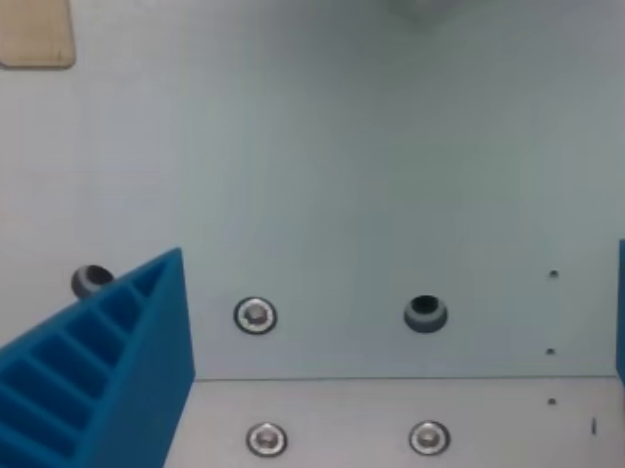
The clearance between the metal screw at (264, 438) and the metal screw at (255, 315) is 4.2 centimetres.
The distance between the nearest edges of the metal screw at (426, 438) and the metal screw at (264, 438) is 5.3 centimetres.
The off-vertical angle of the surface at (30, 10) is 89°.
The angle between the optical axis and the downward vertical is 24°.
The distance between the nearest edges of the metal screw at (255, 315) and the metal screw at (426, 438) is 7.5 centimetres.
